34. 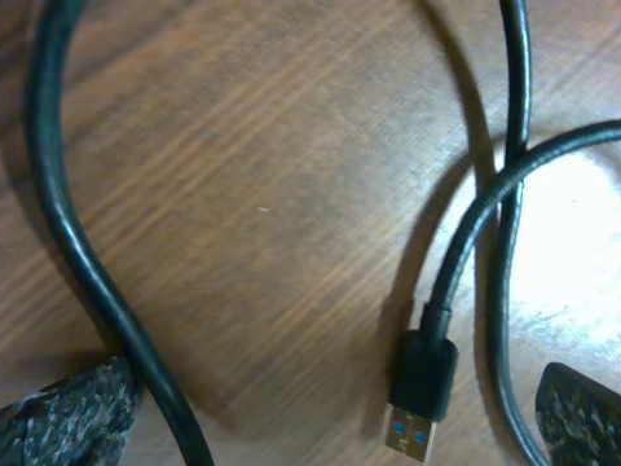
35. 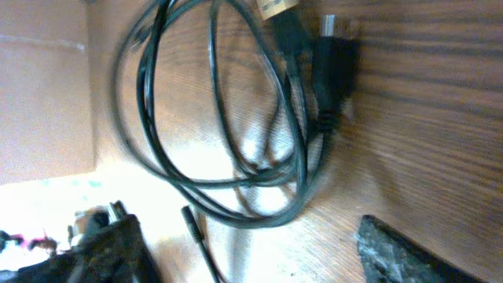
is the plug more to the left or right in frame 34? Right
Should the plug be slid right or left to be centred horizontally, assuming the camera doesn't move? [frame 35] Left
